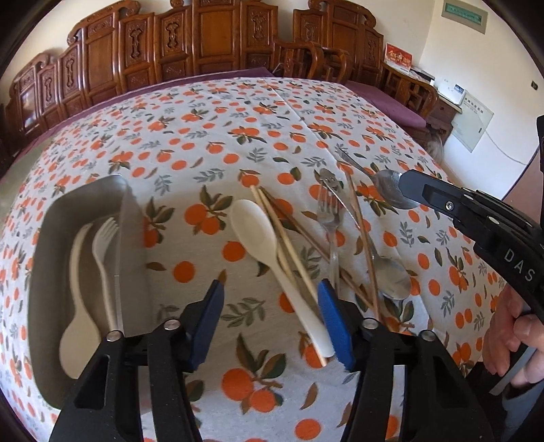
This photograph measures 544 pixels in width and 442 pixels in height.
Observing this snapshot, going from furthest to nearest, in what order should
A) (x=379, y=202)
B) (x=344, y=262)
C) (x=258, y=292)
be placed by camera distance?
(x=379, y=202)
(x=344, y=262)
(x=258, y=292)

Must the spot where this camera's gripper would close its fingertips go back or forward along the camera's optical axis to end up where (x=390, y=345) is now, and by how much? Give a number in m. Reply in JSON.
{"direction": "back", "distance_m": 0.071}

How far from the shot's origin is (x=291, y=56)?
2.316ft

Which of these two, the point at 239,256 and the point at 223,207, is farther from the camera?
the point at 223,207

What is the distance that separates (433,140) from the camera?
1162mm

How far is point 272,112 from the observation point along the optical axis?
359mm

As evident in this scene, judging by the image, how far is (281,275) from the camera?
177 millimetres

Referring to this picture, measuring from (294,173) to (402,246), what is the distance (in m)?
0.161

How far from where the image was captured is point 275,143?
29.0cm

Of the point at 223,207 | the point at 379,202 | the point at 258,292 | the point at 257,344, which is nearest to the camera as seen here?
the point at 257,344

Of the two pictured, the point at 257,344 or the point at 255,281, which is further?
the point at 255,281

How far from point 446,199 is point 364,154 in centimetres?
24.8

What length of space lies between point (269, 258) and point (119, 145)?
331mm

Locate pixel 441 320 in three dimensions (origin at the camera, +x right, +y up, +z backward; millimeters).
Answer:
(188, -98, -159)

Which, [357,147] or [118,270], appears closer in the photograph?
[118,270]

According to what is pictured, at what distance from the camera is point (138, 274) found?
0.143 metres

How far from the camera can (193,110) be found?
34.6cm

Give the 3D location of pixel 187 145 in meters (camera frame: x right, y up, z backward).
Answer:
(-0.125, 0.129, -0.274)

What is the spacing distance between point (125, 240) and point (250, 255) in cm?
10.9

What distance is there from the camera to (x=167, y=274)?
0.547 feet

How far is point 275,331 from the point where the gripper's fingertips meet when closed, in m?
0.048

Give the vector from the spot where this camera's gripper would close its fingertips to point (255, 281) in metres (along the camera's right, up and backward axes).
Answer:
(-0.014, -0.007, -0.043)

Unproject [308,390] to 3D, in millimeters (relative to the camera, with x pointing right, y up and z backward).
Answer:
(28, -122, -124)

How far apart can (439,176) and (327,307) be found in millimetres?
419

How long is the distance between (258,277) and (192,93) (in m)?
0.482

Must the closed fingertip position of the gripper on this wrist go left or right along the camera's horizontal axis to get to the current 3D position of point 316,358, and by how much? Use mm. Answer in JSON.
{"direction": "right", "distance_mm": 36}

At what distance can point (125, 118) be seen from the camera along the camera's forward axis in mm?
337
